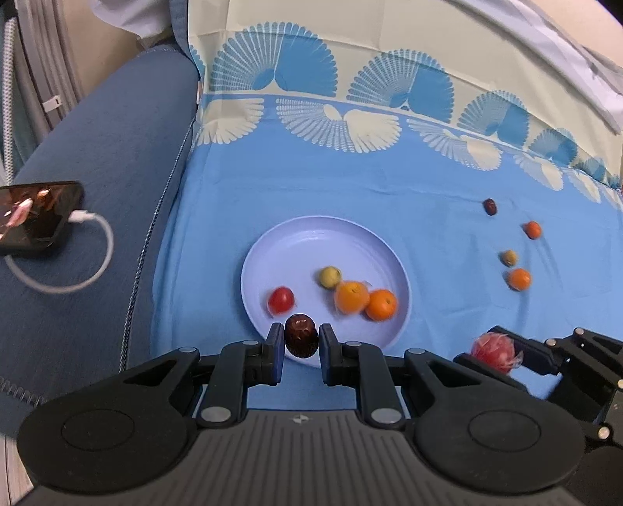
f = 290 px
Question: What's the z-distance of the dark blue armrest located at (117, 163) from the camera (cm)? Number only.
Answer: 25.7

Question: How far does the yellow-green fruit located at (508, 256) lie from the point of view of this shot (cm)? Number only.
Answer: 39.6

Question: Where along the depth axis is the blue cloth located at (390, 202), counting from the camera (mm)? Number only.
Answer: 449

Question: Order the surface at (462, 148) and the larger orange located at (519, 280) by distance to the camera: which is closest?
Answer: larger orange located at (519, 280)

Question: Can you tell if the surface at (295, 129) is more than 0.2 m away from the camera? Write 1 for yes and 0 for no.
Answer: 1

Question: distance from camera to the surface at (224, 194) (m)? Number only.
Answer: 0.420

